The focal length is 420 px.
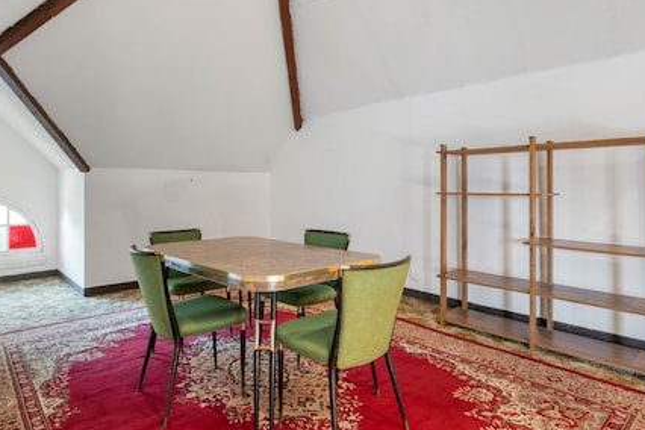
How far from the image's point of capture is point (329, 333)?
7.13 feet

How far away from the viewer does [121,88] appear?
3.98 metres

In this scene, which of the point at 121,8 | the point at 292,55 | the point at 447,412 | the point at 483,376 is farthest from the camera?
the point at 292,55

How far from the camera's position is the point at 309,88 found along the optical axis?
5238 millimetres

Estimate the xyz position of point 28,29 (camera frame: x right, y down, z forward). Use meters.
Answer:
(-2.16, -1.36, 2.86)

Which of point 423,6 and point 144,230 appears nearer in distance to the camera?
point 423,6

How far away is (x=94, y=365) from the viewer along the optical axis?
113 inches

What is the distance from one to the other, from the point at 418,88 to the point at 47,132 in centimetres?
404

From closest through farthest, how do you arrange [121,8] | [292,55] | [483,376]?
[483,376] < [121,8] < [292,55]

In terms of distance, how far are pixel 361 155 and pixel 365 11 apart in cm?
172

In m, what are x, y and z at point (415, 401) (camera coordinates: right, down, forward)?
(0.53, 1.07, 2.48)

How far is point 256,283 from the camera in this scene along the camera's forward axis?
197 cm

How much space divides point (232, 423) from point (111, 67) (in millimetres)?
3285

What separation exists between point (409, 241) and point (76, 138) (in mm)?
3831

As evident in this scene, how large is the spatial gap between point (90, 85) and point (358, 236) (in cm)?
340

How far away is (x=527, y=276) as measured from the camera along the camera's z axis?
3.87 metres

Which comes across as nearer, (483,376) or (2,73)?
(483,376)

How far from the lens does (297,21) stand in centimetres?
441

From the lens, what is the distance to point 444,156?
3791mm

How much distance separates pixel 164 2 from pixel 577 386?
4.26 metres

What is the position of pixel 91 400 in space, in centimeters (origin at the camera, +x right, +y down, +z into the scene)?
(-135, 107, 239)

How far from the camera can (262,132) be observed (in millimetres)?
5585
